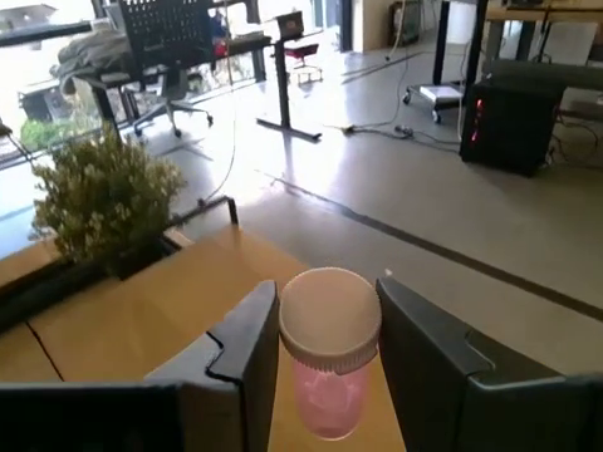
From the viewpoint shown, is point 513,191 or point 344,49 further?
point 344,49

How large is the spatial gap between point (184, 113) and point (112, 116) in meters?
1.458

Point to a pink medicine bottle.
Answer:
(327, 358)

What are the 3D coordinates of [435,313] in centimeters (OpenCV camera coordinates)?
(2.7, 1.8, 8.3)

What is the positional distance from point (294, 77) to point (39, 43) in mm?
2159

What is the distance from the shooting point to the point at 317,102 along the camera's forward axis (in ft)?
12.174

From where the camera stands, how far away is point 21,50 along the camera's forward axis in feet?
9.494

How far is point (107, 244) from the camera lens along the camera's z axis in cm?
45.3

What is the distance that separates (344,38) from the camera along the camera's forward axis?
4.668 metres

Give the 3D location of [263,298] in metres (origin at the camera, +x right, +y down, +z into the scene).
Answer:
(-0.009, 0.016, 0.091)

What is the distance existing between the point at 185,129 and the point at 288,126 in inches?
34.76

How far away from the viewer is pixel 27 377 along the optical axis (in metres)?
0.451

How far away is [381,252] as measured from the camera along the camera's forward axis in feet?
6.302

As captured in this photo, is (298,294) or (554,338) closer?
(298,294)

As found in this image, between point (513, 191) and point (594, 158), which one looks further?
point (594, 158)

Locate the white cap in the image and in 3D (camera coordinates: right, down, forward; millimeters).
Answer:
(329, 313), at (7, 20, 95)

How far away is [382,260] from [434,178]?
0.857 metres

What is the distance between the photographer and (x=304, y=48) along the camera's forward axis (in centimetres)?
391.4

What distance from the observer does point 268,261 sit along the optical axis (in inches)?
14.48
